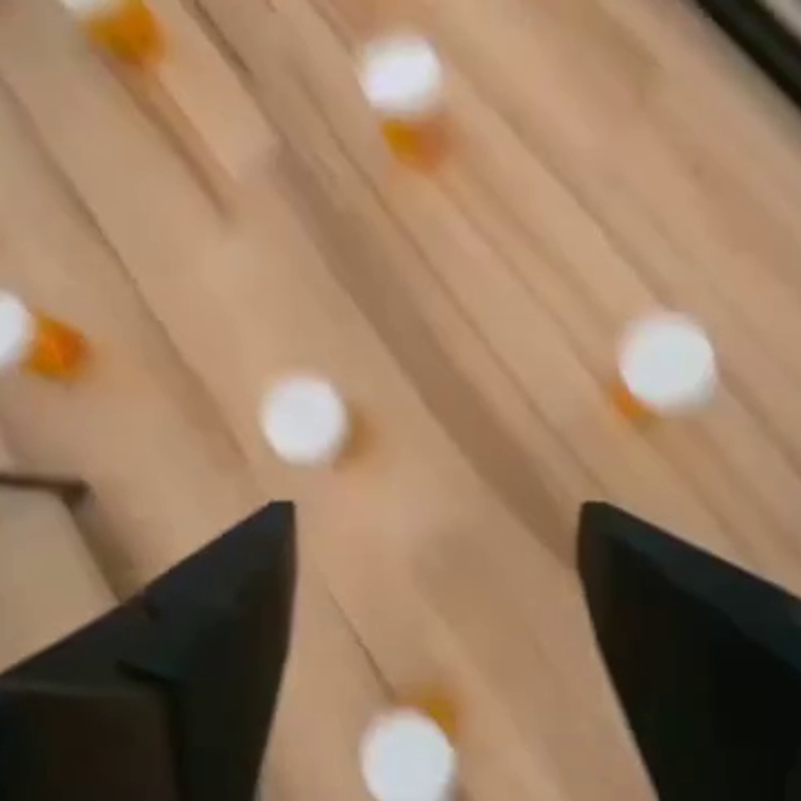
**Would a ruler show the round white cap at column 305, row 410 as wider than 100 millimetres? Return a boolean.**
False

